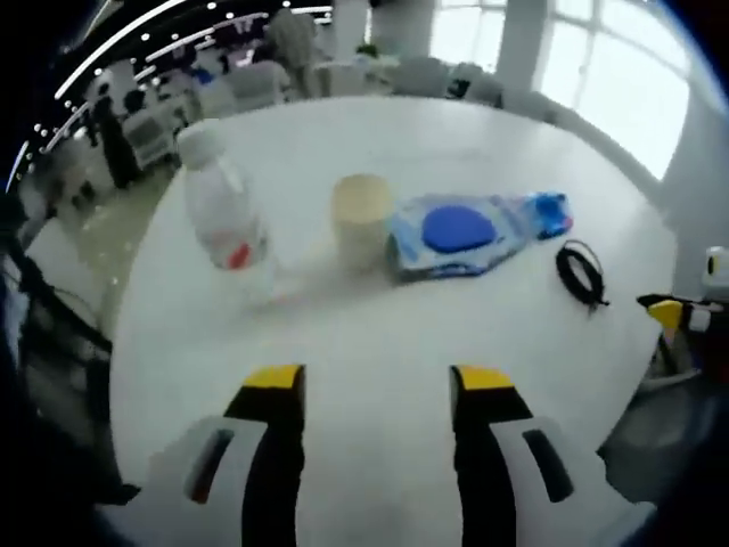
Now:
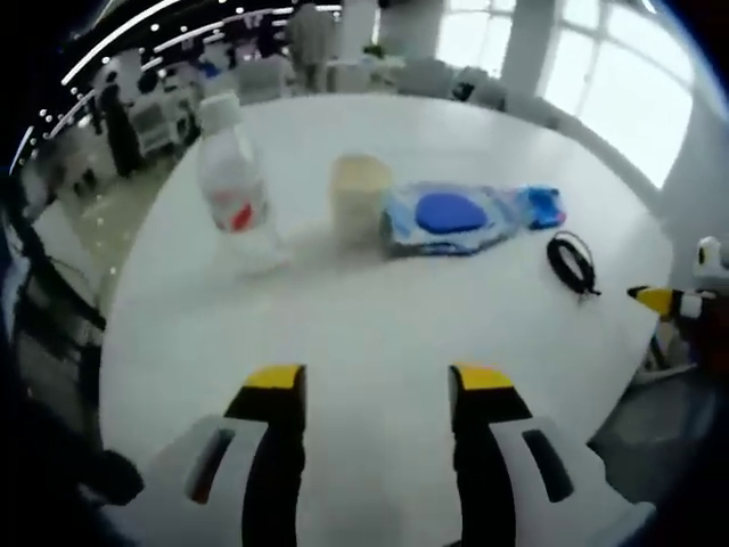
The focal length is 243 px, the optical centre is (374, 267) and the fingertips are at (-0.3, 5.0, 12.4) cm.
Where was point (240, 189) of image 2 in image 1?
[234, 230]
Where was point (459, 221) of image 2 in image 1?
[467, 238]
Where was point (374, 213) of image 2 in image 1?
[378, 240]
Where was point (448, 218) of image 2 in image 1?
[456, 234]
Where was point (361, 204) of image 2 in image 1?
[365, 232]
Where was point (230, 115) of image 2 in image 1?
[212, 148]
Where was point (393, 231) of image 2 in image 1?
[400, 255]
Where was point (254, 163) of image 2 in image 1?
[245, 195]
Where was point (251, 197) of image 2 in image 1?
[246, 237]
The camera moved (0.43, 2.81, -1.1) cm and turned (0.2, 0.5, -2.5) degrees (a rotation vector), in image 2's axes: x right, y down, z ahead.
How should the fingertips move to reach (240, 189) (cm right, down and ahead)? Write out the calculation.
Same point in image 1: (234, 230)
Lens distortion: too large to triangulate
Depth by eye ≈ 15.8 cm
Right of the camera ≈ -10.2 cm
Down from the camera ≈ -5.9 cm
Offset = (right, down, depth) - fingertips = (-10.2, -5.9, 15.8) - (-0.3, 5.0, 12.4) = (-9.9, -10.9, 3.4) cm
Between the fingers? no
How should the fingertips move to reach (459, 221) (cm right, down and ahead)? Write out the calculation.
Same point in image 1: (467, 238)
Lens distortion: small
Without the rotation = (467, 238) rotated by (-0.2, -0.5, 2.5) degrees = (466, 243)
Parallax in y = 243 - 221 = 22 px
Pixels from centre = 243 - 267 = -24 px
Depth = (focal length · move down - pixels from centre · move ahead) / parallax = (243 · 2.81 - (-24) · (-1.1)) / 22 = (682.83 - 26.4) / 22 = 656.43 / 22 = 29.8 cm
Right of the camera ≈ 11.1 cm
Down from the camera ≈ -6.0 cm
Offset = (right, down, depth) - fingertips = (11.1, -6.0, 29.8) - (-0.3, 5.0, 12.4) = (11.4, -11.0, 17.4) cm
Between the fingers? no
